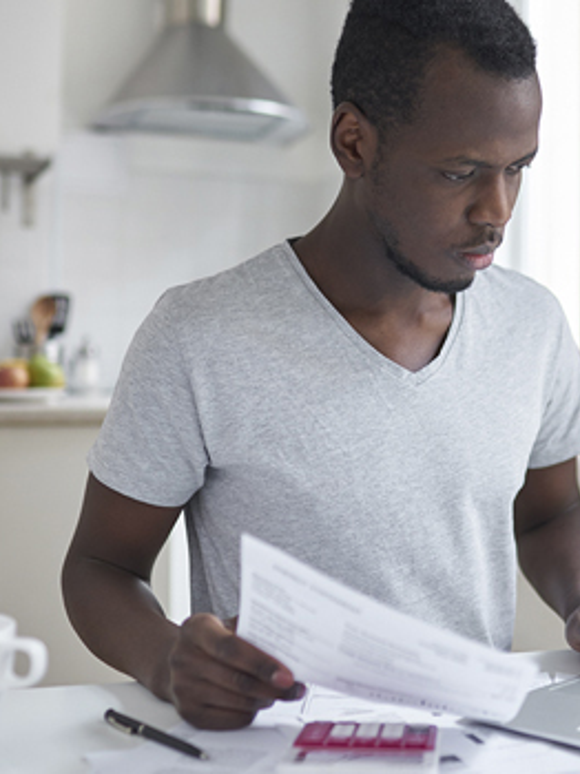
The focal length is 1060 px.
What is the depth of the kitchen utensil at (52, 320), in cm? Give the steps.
Edges: (41, 295), (41, 347)
Actual size across the line of sight ~ 14.5 cm
Apparent size = 347 - 295 = 52 px
Distance from the camera = focal length * actual size / apparent size = 1060 * 14.5 / 52 = 295.6 cm
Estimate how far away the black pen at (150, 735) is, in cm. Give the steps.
Edges: (104, 713), (208, 759)
Actual size across the line of sight ~ 7.7 cm
Apparent size = sqrt((208 - 104)**2 + (759 - 713)**2) = 114 px
Distance from the camera = focal length * actual size / apparent size = 1060 * 7.7 / 114 = 71.6 cm
